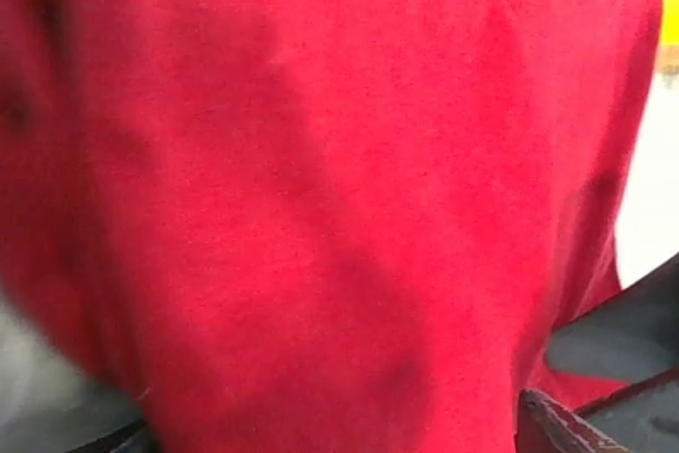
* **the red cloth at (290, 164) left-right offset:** Left 0.013 metres.
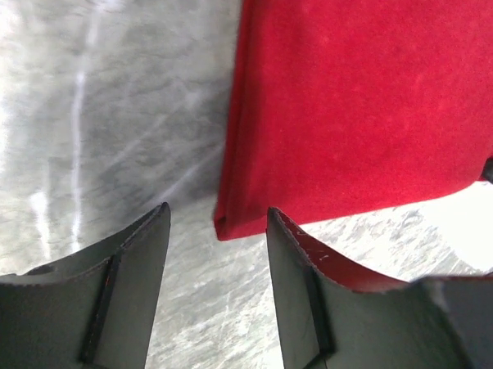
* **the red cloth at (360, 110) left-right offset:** Right 0.070 metres.
